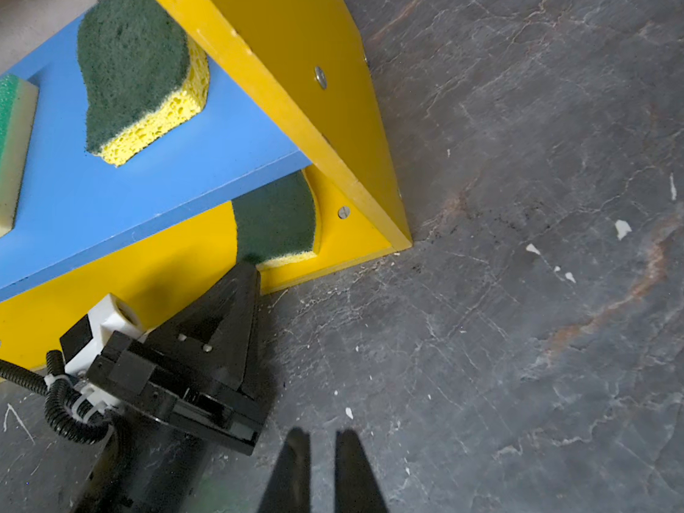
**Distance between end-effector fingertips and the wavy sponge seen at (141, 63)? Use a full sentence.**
The straight-line distance between the gripper tips and the wavy sponge seen at (141, 63) is 7.6 in.

